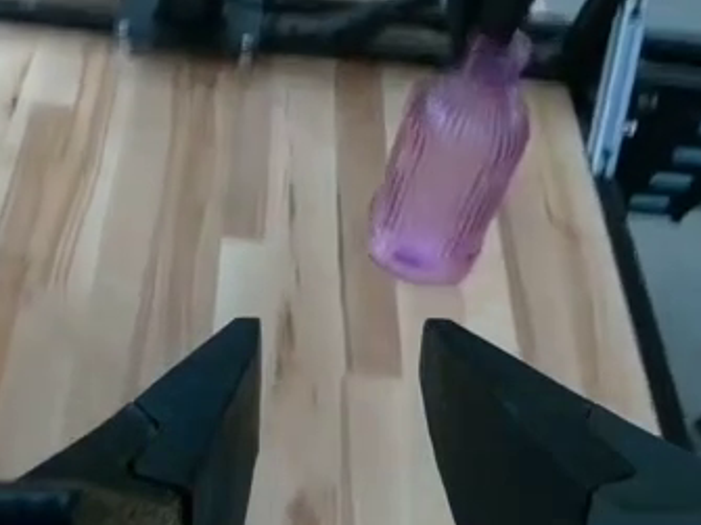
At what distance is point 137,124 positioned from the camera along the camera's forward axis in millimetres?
542

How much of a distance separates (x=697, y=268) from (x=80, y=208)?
1605mm

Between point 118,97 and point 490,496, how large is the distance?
1.781 feet

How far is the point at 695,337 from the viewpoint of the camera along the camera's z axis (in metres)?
1.605

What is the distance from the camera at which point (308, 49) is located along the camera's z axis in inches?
24.21

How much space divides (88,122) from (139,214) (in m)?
0.100

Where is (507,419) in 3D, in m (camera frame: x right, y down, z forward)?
(0.017, 0.017, 0.076)

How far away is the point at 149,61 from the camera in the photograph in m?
0.579

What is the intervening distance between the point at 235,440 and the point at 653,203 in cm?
82.2

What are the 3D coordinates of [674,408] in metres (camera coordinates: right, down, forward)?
(0.230, 0.104, 0.511)

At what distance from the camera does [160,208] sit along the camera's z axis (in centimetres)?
50.7

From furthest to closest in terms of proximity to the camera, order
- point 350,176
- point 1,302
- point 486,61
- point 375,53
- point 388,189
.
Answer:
point 375,53, point 350,176, point 1,302, point 388,189, point 486,61

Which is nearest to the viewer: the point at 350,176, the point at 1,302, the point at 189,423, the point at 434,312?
the point at 189,423

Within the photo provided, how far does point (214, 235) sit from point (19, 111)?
0.196 meters

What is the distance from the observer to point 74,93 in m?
0.545

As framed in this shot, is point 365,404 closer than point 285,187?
Yes

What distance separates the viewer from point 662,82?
26.16 inches

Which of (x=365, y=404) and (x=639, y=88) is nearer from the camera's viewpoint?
(x=365, y=404)

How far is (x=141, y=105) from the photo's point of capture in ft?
1.814

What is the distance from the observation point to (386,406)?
0.466 m

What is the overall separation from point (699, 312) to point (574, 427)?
1.761 m

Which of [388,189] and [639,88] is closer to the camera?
[388,189]

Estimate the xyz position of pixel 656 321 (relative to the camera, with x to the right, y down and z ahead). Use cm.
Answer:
(23.4, 4.5, 54.8)
